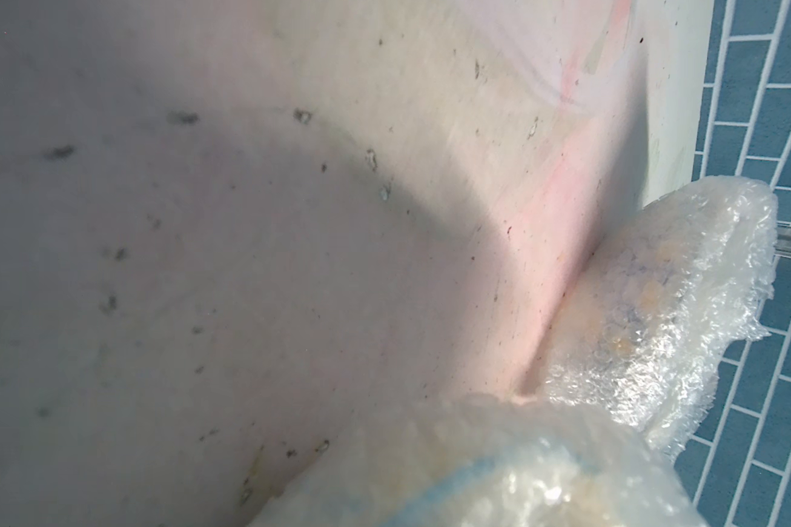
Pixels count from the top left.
The bubble wrap @ 671,290, left or right of the fingertips, and how much?
Right by 5.4 inches

How much farther forward along the gripper's pointing direction is the bubble wrap @ 671,290 than the fingertips?
~4.6 inches

